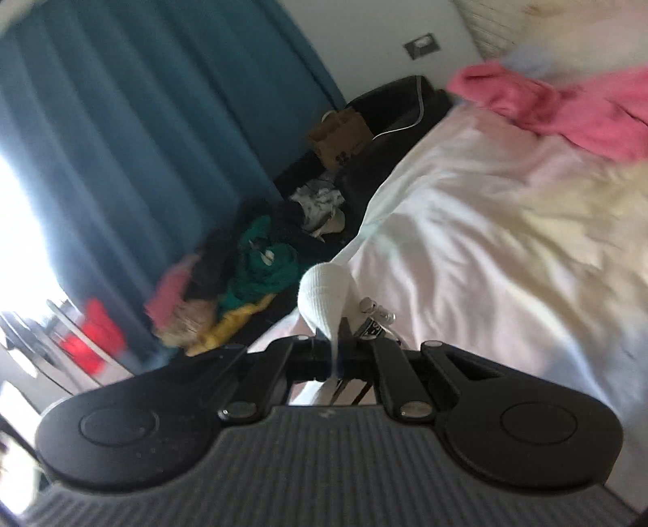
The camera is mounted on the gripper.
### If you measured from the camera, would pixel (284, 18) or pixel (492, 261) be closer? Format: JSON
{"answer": "pixel (492, 261)"}

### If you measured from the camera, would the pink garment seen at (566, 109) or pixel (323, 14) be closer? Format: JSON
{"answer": "pink garment seen at (566, 109)"}

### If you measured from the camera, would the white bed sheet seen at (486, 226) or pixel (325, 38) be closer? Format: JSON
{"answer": "white bed sheet seen at (486, 226)"}

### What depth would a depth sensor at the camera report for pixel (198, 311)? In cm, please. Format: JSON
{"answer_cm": 102}

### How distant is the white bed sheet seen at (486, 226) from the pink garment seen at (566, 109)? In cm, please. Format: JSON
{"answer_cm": 34}

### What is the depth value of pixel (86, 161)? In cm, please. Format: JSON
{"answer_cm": 105}

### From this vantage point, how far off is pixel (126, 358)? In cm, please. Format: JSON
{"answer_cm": 105}

